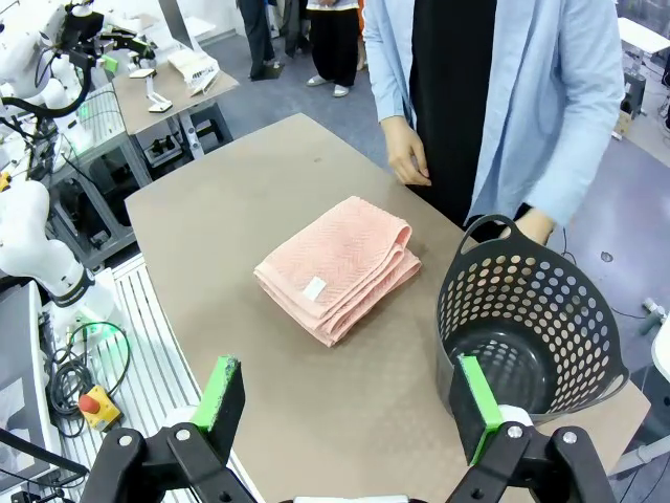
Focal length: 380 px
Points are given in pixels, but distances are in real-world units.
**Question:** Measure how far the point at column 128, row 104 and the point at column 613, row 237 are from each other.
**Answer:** 2891 mm

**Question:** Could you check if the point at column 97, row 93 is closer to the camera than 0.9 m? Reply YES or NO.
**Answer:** NO

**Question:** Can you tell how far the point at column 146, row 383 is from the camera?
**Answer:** 755 mm

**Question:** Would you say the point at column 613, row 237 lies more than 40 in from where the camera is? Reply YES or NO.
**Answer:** YES

